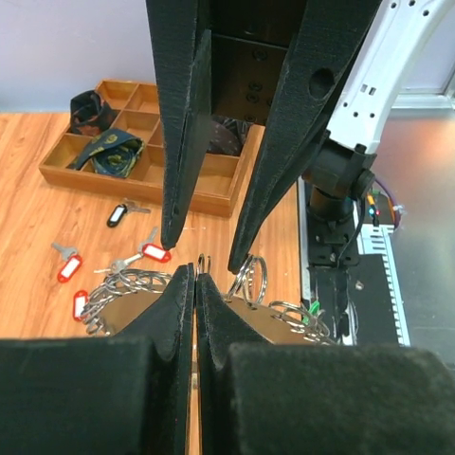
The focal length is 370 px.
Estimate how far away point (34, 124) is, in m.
0.789
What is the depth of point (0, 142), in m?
0.767
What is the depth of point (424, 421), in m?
0.030
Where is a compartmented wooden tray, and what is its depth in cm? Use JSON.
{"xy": [135, 100], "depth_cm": 75.1}
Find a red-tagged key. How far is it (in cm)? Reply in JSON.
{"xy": [154, 251], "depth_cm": 57.2}
